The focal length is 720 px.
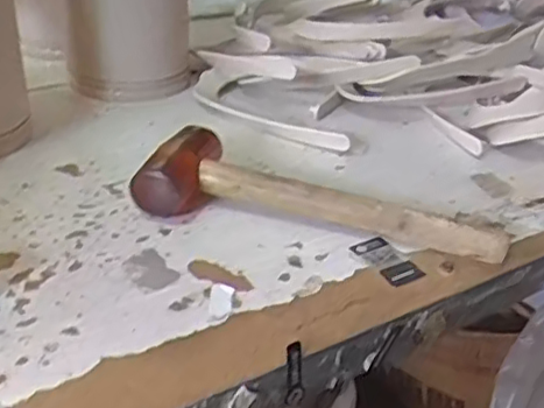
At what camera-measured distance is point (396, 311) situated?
20.06 inches

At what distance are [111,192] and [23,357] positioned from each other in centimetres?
20.7

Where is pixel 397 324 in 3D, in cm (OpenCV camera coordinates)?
(9.0, 8.6, 51.2)

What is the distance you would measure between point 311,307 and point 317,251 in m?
0.067

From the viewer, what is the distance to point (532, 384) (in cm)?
72.7

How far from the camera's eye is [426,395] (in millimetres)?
1251

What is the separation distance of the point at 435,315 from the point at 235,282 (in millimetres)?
151

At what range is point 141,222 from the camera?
58.2 centimetres

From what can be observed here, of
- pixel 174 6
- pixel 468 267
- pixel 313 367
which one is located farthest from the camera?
pixel 174 6

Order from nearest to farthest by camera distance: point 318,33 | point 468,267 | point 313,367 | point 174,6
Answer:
point 313,367 → point 468,267 → point 174,6 → point 318,33

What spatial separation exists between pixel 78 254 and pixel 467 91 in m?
0.476

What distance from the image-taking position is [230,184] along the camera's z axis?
590mm

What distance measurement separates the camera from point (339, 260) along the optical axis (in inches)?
21.58

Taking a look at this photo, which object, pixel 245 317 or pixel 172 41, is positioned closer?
pixel 245 317

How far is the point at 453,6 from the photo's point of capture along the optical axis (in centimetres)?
111.5

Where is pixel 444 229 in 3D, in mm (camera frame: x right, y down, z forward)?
(132, 19, 550)

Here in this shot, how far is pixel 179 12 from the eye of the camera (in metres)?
0.784

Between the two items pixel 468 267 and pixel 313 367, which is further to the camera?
pixel 468 267

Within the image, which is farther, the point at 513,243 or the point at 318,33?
the point at 318,33

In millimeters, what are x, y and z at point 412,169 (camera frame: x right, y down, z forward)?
(135, -33, 689)

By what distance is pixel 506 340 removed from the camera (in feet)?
3.404

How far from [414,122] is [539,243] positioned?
232 millimetres

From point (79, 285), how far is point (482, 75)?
22.23 inches
